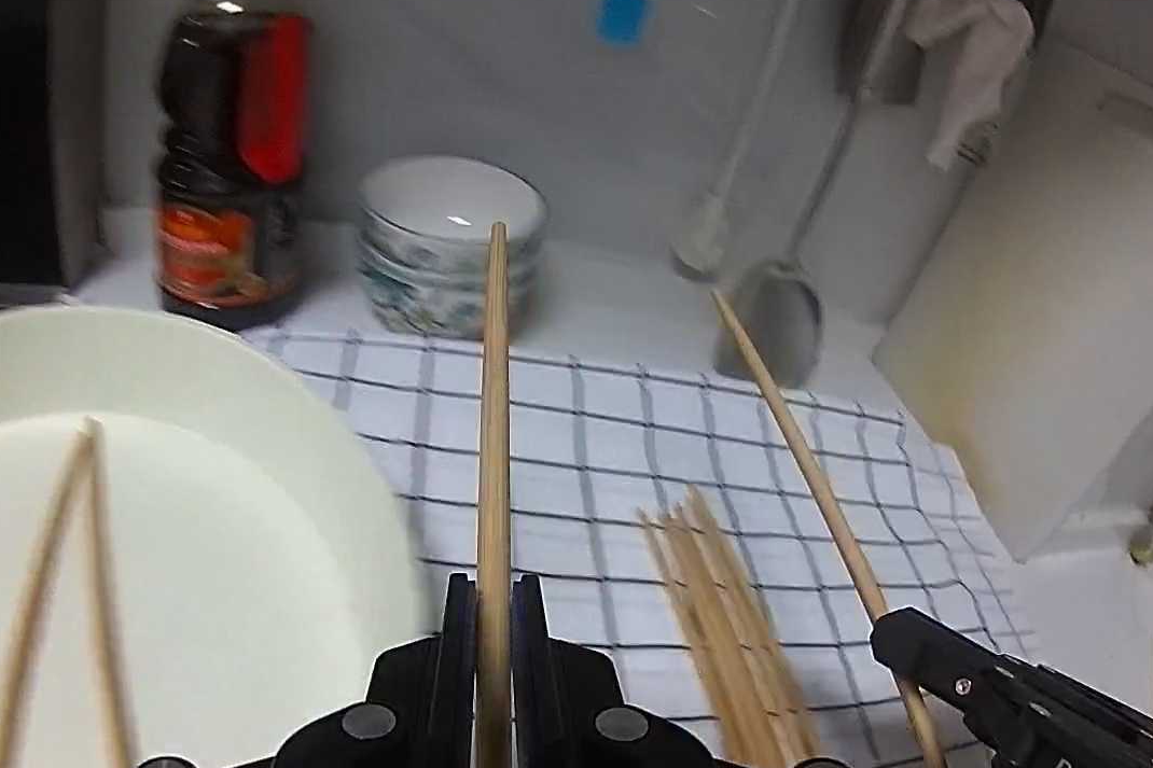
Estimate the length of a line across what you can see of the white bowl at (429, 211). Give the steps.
Actual span: about 11.1 cm
Edges: (361, 209), (544, 222)
Span in the image = sqrt((544 - 361)^2 + (222 - 209)^2) = 183 px
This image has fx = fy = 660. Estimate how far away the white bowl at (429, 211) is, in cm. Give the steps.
Distance from the camera = focal length * actual span / span in the image = 660 * 11.1 / 183 = 40.0 cm
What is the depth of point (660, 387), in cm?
43.1
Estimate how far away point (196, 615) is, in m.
0.23
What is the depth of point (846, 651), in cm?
32.0
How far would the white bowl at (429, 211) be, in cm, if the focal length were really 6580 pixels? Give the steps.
Distance from the camera = focal length * actual span / span in the image = 6580 * 11.1 / 183 = 399.1 cm
